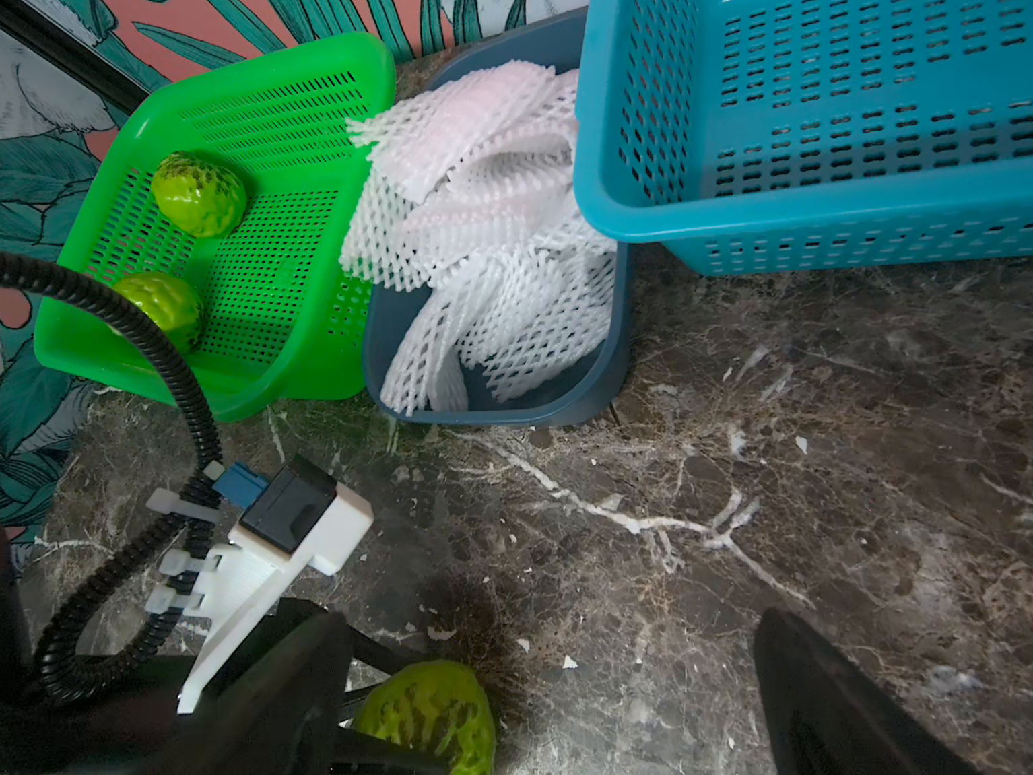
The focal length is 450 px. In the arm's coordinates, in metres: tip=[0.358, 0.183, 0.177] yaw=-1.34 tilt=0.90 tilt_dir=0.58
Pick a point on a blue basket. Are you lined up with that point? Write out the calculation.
Blue basket: at (840, 116)
Where the gripper would land, going straight down: (671, 600)
Offset right in the image ≈ 0.119 m
Offset up in the image ≈ 0.243 m
Image right, in the arm's axes = (cos(yaw), sin(yaw)) = (cos(-1.34), sin(-1.34)) = (0.229, -0.973)
Image up, in the arm's axes = (-sin(yaw), cos(yaw)) = (0.973, 0.229)
Move = offset right × image right + offset up × image up = 0.119 × (0.229, -0.973) + 0.243 × (0.973, 0.229) = (0.264, -0.060) m
Target = tip + move = (0.358, 0.183) + (0.264, -0.060) = (0.622, 0.123) m
Distance to move = √(0.264² + (-0.060)²) = 0.271 m
Lined up (within 0.02 m)? 0.271 ≥ 0.02, so no
